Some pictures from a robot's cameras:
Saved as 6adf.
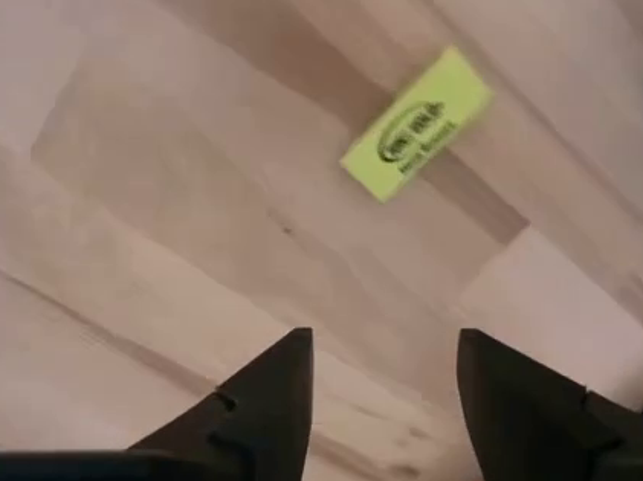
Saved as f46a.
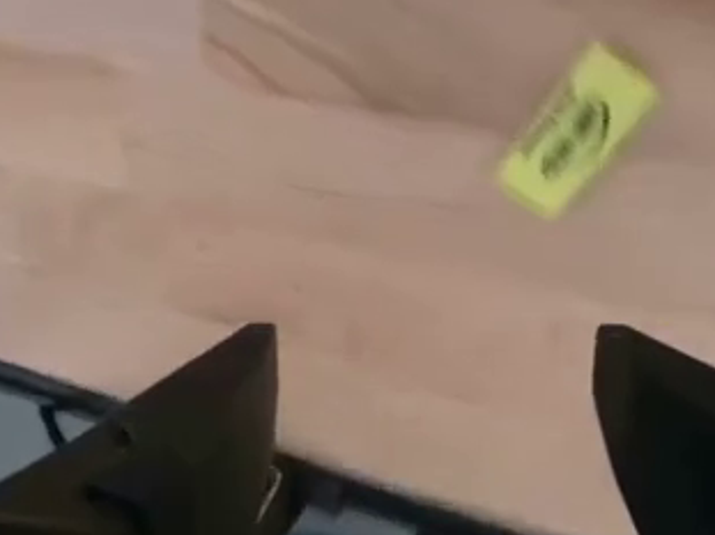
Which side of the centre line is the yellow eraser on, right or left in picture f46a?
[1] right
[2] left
1
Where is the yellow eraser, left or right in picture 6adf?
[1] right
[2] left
1
